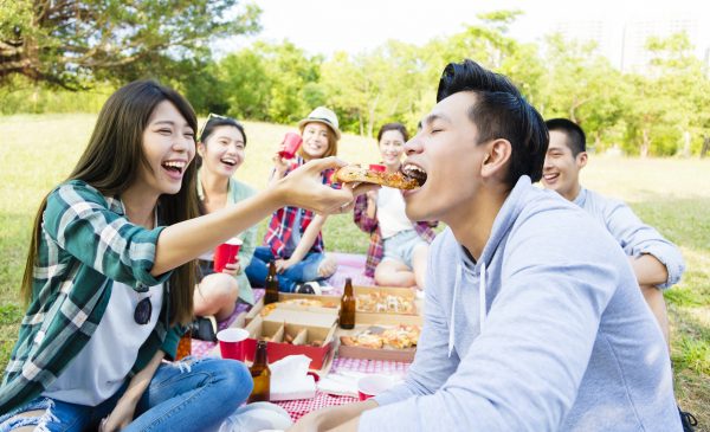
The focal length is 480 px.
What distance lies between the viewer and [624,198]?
54.5 feet

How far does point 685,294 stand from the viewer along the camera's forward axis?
6.62 metres

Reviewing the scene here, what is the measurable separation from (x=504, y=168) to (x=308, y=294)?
338cm

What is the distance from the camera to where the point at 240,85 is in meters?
42.6

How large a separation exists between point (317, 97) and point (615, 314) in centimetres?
5167

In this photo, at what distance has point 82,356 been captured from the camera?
252cm

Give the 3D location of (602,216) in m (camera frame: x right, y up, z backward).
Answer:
(2.14, 0.00, -4.13)

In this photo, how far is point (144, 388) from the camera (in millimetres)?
2830

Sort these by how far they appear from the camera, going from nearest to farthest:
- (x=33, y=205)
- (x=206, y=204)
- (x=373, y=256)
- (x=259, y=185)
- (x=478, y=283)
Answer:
(x=478, y=283), (x=206, y=204), (x=373, y=256), (x=33, y=205), (x=259, y=185)

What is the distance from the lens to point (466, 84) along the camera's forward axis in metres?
2.22

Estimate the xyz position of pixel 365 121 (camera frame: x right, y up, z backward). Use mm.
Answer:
(1037, 9763, -49344)

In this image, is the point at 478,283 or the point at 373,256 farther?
the point at 373,256

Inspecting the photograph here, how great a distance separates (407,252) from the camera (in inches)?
242

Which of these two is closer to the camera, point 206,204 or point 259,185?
point 206,204

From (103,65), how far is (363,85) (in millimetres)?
29839

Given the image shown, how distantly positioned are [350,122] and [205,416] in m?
48.3

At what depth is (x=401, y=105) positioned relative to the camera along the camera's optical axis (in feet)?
153

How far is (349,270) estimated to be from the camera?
6996 millimetres

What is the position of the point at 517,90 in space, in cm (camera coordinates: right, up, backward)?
(76, 59, -223)

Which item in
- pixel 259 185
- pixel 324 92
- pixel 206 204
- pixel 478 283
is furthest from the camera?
pixel 324 92

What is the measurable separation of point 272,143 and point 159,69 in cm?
630

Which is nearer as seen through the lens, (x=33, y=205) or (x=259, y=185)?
(x=33, y=205)

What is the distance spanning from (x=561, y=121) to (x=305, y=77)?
5626 centimetres
